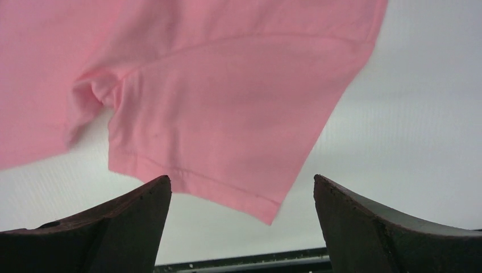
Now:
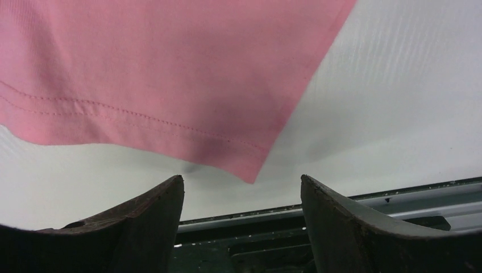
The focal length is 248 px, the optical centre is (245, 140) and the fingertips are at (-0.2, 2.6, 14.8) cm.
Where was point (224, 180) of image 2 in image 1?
[251, 226]
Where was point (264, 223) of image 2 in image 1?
[279, 268]
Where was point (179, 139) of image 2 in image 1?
[228, 193]
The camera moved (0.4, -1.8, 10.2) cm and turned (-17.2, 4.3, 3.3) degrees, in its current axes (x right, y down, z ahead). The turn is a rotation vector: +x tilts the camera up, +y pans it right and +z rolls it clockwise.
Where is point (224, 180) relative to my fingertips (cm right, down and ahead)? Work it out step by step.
In image 1: (251, 226)
Lens distortion: small
Corrected for the turn = (251, 226) rotated by (17.2, -4.3, -3.3) degrees = (235, 148)
Disparity in y = 148 - 180 = -32 px
Pixels from centre = 148 - 140 = 8 px
Depth = (focal length · move down - pixels from centre · move ahead) / disparity = (248 · (-1.8) - 8 · 10.2) / (-32) = (-446.4 - 81.6) / (-32) = -528 / (-32) = 16.5 cm
Right of the camera = (x - centre x) · depth / focal length = (224 - 245) · 16.5 / 248 = -1.4 cm
Down from the camera = (y - centre y) · depth / focal length = (180 - 140) · 16.5 / 248 = 2.7 cm
From the fingertips = (right, down, depth) - fingertips = (-1.4, 2.7, 16.5) - (-0.2, 2.6, 14.8) = (-1.2, 0.1, 1.7) cm
Would closing now pinch that exact spot? maybe
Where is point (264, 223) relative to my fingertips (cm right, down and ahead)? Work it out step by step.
In image 1: (279, 268)
Lens distortion: small
Corrected for the turn = (279, 268) rotated by (17.2, -4.3, -3.3) degrees = (262, 182)
Disparity in y = 182 - 223 = -41 px
Pixels from centre = 182 - 140 = 42 px
Depth = (focal length · move down - pixels from centre · move ahead) / disparity = (248 · (-1.8) - 42 · 10.2) / (-41) = (-446.4 - 428.4) / (-41) = -874.8 / (-41) = 21.3 cm
Right of the camera = (x - centre x) · depth / focal length = (264 - 245) · 21.3 / 248 = 1.6 cm
Down from the camera = (y - centre y) · depth / focal length = (223 - 140) · 21.3 / 248 = 7.1 cm
From the fingertips = (right, down, depth) - fingertips = (1.6, 7.1, 21.3) - (-0.2, 2.6, 14.8) = (1.8, 4.5, 6.5) cm
Would closing now pinch that exact spot? no
